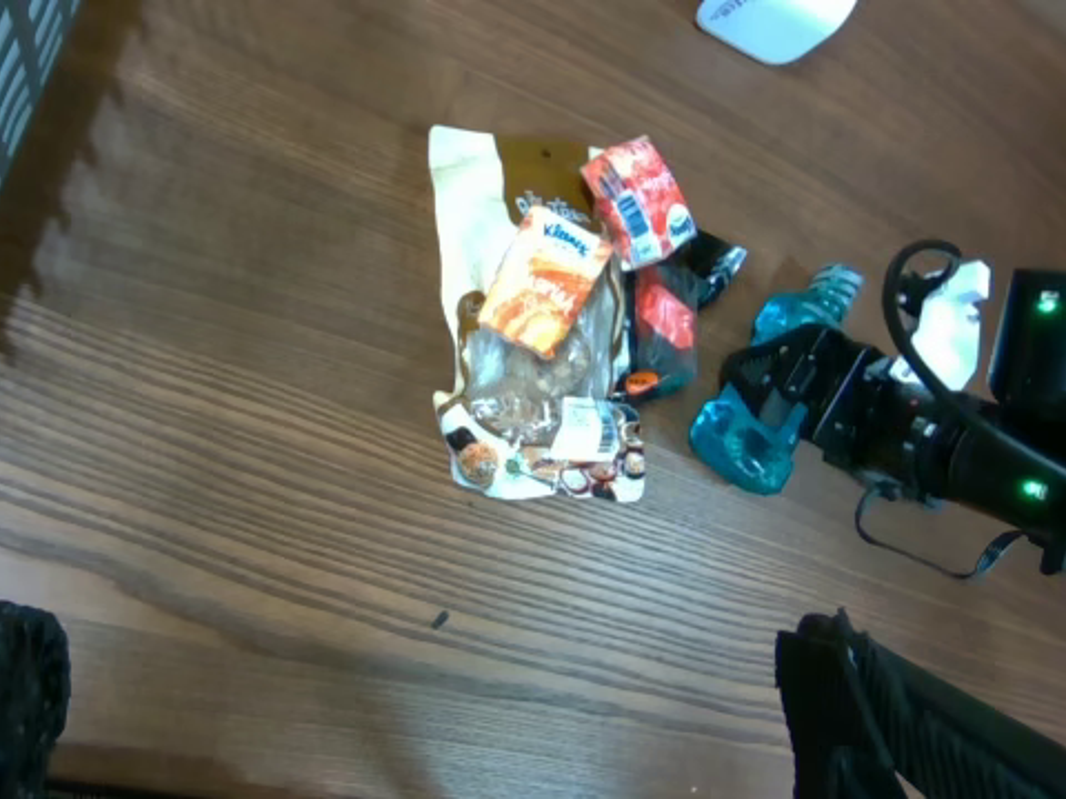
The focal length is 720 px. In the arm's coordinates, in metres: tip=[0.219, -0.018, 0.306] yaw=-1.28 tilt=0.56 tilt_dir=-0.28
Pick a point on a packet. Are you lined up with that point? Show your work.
Packet: at (640, 207)
Going straight down, the gripper lands at: (239, 463)
Offset right in the picture: about 0.227 m
Offset up in the picture: about 0.153 m
Picture right, in the arm's axes = (cos(yaw), sin(yaw)) = (cos(-1.28), sin(-1.28)) = (0.287, -0.958)
Picture up, in the arm's axes = (-sin(yaw), cos(yaw)) = (0.958, 0.287)
Move = offset right * picture right + offset up * picture up = 0.227 * (0.287, -0.958) + 0.153 * (0.958, 0.287) = (0.212, -0.174) m
Goal = tip + move = (0.219, -0.018) + (0.212, -0.174) = (0.431, -0.192) m
Distance to move = sqrt(0.212^2 + (-0.174)^2) = 0.274 m
Lined up (within 0.02 m)? 0.274 >= 0.02, so no
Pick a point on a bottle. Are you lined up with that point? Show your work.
Bottle: at (745, 444)
Going straight down, the gripper lands at: (239, 463)
Offset right in the picture: about 0.319 m
Offset up in the picture: about 0.009 m
Picture right, in the arm's axes = (cos(yaw), sin(yaw)) = (cos(-1.28), sin(-1.28)) = (0.287, -0.958)
Picture up, in the arm's axes = (-sin(yaw), cos(yaw)) = (0.958, 0.287)
Move = offset right * picture right + offset up * picture up = 0.319 * (0.287, -0.958) + 0.009 * (0.958, 0.287) = (0.100, -0.303) m
Goal = tip + move = (0.219, -0.018) + (0.100, -0.303) = (0.319, -0.321) m
Distance to move = sqrt(0.100^2 + (-0.303)^2) = 0.319 m
Lined up (within 0.02 m)? 0.319 >= 0.02, so no
